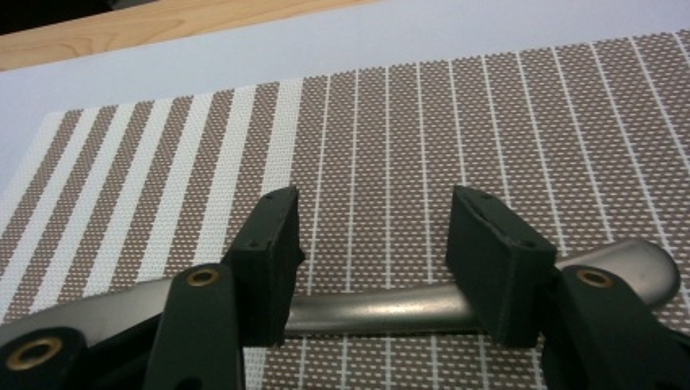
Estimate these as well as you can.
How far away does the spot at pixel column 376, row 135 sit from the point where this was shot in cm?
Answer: about 14.0 cm
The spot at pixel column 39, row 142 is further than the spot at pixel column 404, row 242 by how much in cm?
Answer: about 7.1 cm
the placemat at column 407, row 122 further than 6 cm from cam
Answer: yes
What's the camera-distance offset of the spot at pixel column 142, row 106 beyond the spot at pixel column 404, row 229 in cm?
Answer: about 6.3 cm
